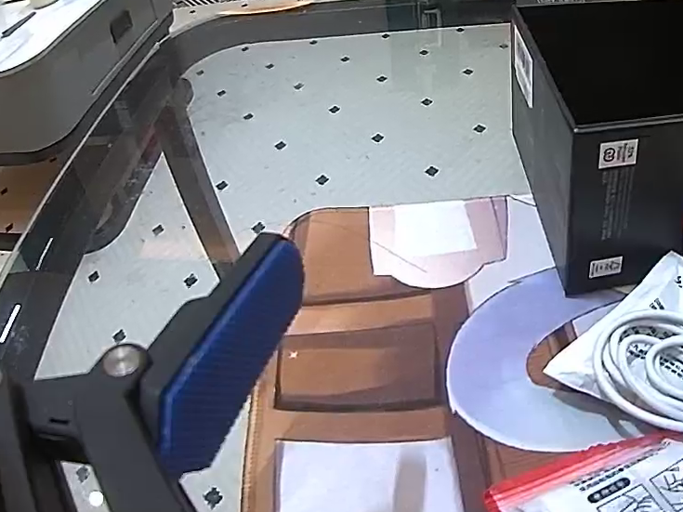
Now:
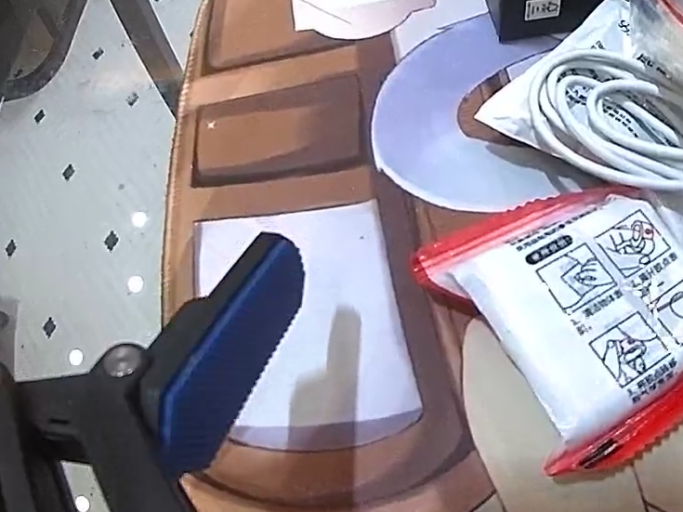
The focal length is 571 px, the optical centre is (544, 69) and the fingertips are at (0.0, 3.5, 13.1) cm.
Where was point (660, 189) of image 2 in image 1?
out of view
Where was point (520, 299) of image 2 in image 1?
out of view
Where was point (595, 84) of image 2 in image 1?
[654, 341]
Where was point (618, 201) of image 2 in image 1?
[672, 445]
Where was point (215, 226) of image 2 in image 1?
[296, 446]
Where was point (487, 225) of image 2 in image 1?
[553, 465]
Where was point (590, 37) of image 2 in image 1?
[649, 295]
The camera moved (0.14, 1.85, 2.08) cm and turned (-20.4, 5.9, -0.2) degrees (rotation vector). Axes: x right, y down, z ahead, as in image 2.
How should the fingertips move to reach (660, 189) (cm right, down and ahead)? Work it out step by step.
Same point in image 1: out of view, so can't triangulate
Estimated depth ~ 14.2 cm
Right of the camera ~ 3.0 cm
Down from the camera ~ 3.1 cm
From the fingertips = (right, down, depth) - fingertips = (3.0, 3.1, 14.2) - (0.0, 3.5, 13.1) = (3.0, -0.4, 1.1) cm
Would closing now pinch that exact spot? maybe
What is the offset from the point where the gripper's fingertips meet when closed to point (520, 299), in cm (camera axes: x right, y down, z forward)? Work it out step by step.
Same point in image 1: out of view, so can't triangulate
Estimated depth ~ 11.7 cm
Right of the camera ~ -0.5 cm
Down from the camera ~ 5.0 cm
From the fingertips = (right, down, depth) - fingertips = (-0.5, 5.0, 11.7) - (0.0, 3.5, 13.1) = (-0.5, 1.5, -1.4) cm
Would closing now pinch that exact spot? maybe
